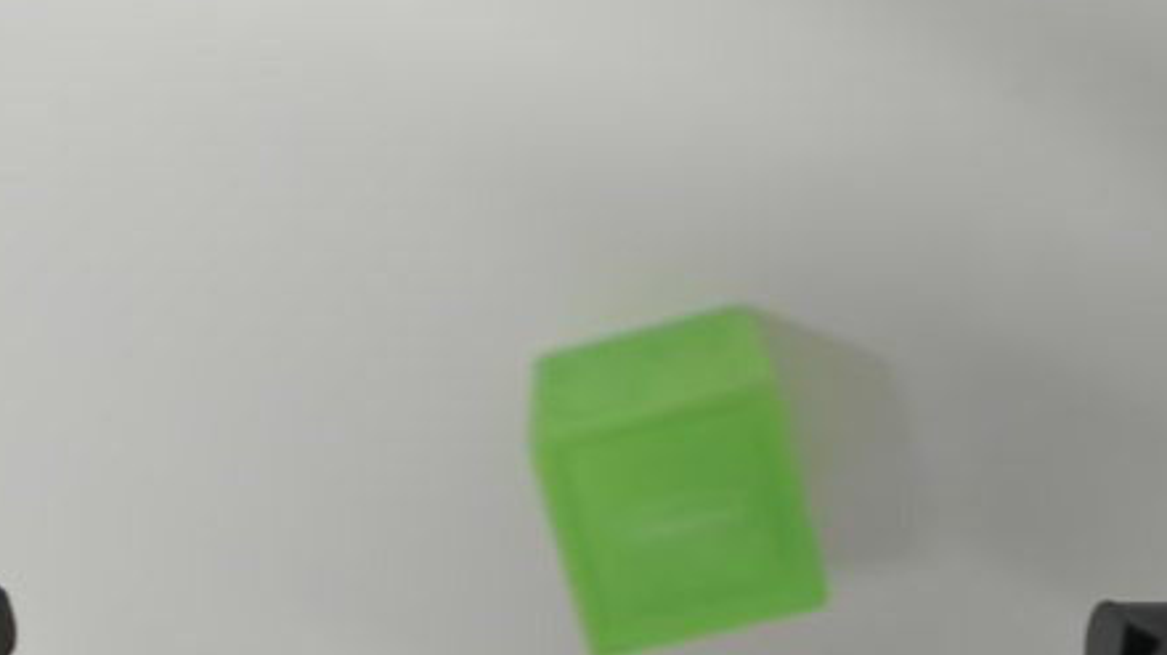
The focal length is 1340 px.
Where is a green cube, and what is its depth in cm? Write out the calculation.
Position in the image: (667, 465)
Edges: (634, 335), (708, 633)
Size in pixels = √((708 − 634)² + (633 − 335)²) = 307 px
Actual size ≈ 7.0 cm
Depth = focal length × actual size / size in pixels = 1340 × 7.0 / 307 = 30.6 cm
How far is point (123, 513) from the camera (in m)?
0.34
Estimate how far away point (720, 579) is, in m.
0.28
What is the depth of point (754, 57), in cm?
31.0
